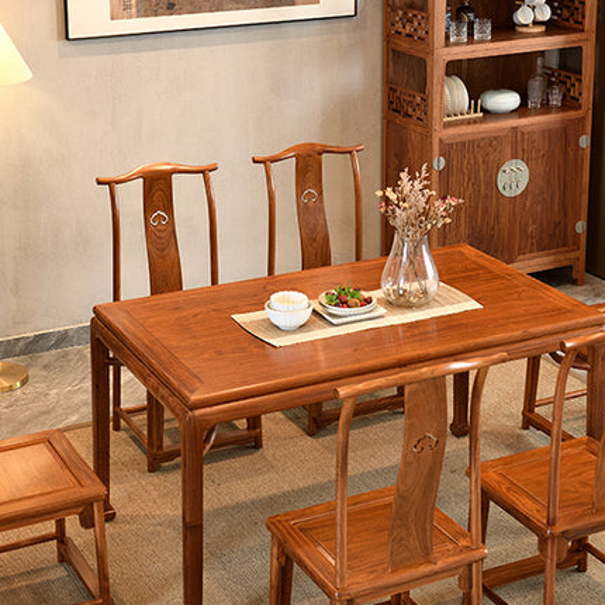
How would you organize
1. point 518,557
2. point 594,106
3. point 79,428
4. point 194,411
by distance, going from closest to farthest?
1. point 194,411
2. point 518,557
3. point 79,428
4. point 594,106

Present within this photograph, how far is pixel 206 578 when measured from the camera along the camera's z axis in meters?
4.04

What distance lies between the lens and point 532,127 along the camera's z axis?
606 centimetres

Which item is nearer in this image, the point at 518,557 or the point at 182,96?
the point at 518,557

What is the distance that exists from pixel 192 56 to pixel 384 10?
36.0 inches

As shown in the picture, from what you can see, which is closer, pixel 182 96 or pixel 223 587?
pixel 223 587

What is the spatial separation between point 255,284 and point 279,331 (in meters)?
0.44

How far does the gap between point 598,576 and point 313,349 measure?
44.2 inches

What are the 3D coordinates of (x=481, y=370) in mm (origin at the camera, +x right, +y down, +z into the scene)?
(439, 167, 3302)

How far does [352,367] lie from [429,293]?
558 millimetres

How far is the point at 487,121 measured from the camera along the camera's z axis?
5979 millimetres

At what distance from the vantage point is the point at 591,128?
6.32m

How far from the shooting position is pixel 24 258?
5563mm

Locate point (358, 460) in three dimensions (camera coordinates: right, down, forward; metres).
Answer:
(0.20, 0.56, 4.76)

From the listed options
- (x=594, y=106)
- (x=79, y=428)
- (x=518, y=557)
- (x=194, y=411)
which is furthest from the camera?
(x=594, y=106)

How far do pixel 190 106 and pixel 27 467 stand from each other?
2295mm

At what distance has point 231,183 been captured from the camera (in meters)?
5.85

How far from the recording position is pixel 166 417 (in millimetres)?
5138

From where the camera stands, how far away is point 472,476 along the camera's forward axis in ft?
11.0

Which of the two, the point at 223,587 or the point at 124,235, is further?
the point at 124,235

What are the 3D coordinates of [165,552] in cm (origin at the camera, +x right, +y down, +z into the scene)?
(-43, 78, 418)

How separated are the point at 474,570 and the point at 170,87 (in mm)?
2879

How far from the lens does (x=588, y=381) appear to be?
4.44 m
